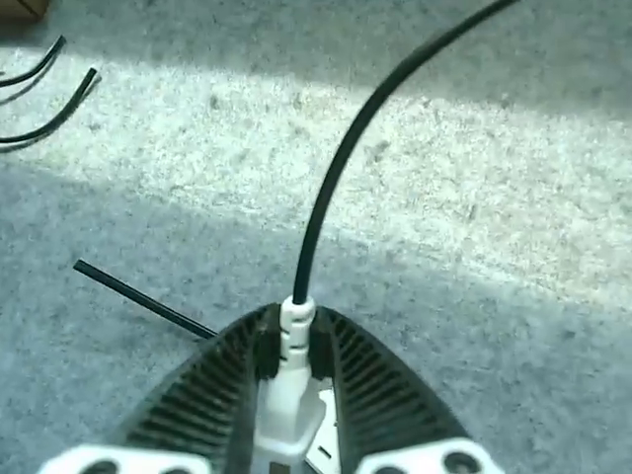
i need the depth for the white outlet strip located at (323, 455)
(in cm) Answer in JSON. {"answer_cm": 19.5}
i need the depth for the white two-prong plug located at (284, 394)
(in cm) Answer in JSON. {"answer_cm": 12.3}
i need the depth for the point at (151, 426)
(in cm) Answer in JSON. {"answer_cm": 8.3}
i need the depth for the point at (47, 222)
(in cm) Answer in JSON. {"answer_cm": 27.5}
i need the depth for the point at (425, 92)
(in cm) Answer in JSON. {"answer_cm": 23.9}
